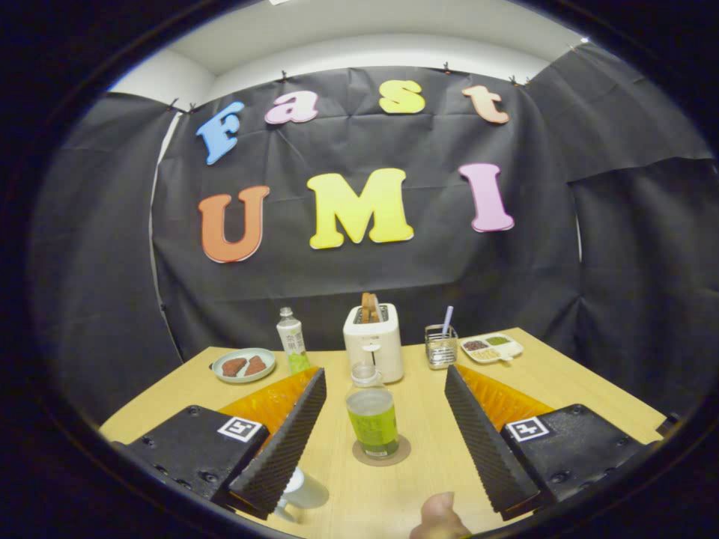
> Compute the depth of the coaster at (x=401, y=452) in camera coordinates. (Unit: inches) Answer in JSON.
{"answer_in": 11}
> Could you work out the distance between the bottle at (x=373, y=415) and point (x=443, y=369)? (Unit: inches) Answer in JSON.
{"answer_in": 14}
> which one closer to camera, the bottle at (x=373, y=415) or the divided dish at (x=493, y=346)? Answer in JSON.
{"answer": "bottle"}
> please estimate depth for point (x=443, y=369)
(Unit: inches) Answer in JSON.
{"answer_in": 21}
